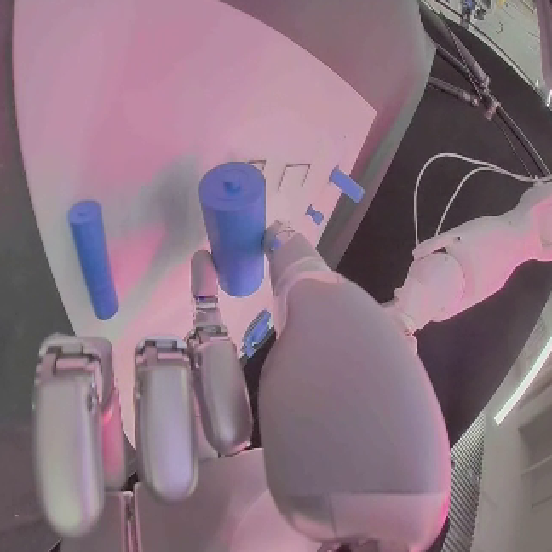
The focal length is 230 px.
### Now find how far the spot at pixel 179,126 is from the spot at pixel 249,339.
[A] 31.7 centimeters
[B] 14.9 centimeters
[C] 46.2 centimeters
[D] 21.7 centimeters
A

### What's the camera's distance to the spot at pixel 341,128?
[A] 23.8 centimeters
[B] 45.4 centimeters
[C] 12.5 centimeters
A

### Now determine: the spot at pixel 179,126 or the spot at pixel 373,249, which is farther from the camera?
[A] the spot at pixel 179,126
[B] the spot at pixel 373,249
B

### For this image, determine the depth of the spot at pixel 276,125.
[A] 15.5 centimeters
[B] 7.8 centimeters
A

